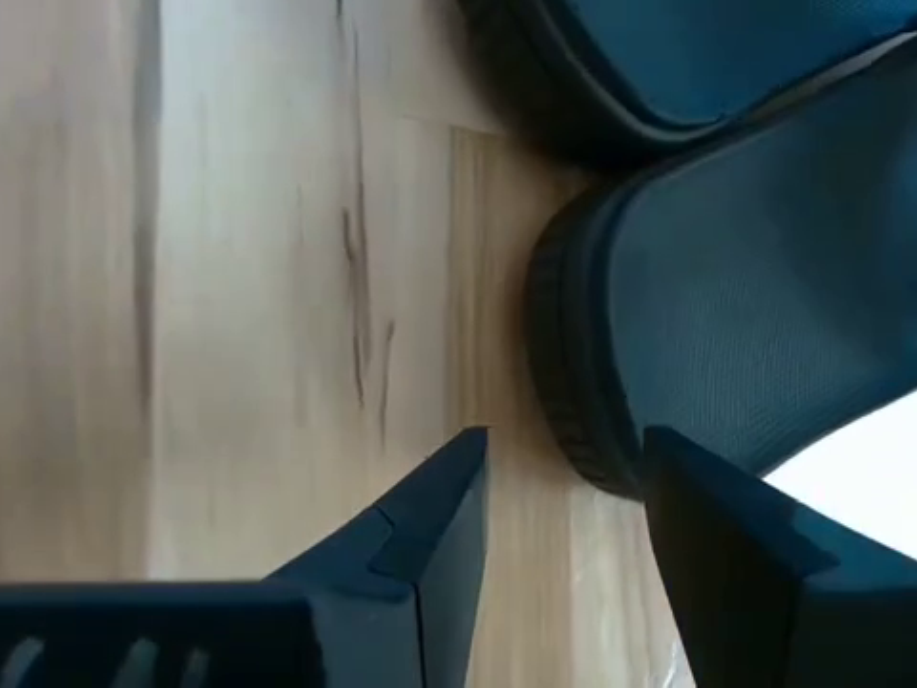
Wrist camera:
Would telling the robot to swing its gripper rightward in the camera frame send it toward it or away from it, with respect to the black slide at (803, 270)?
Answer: Toward it.
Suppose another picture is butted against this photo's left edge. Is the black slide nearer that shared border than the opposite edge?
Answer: No.
